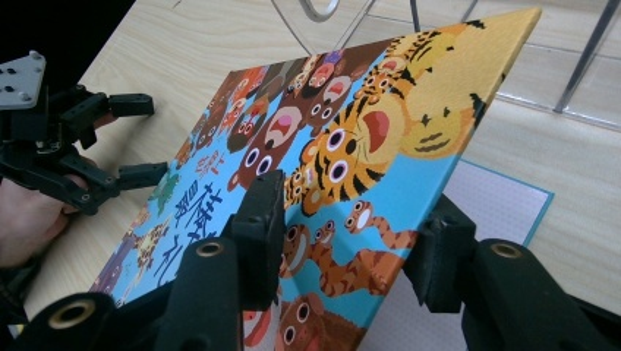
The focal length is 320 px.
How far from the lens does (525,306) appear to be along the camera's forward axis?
0.05 metres

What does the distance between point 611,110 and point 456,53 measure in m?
0.14

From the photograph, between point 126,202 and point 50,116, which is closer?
point 50,116

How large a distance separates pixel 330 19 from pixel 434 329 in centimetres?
25.1

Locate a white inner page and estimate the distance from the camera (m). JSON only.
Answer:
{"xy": [500, 198], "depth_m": 0.176}

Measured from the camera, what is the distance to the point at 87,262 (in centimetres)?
31.1

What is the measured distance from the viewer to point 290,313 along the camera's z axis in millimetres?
87

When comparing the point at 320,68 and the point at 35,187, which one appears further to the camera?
the point at 35,187

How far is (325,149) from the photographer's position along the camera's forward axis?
4.52 inches

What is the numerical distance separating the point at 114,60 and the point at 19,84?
23.6 centimetres

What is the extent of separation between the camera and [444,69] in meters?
0.09

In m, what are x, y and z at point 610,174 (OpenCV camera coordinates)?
(0.150, 0.000, 0.158)

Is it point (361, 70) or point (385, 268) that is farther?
point (361, 70)

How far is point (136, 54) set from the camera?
1.355ft

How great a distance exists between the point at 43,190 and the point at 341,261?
0.923 ft

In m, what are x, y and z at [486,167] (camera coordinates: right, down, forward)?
(0.103, -0.004, 0.184)

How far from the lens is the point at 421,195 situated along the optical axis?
0.243 feet

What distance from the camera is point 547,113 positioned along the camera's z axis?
7.10 inches
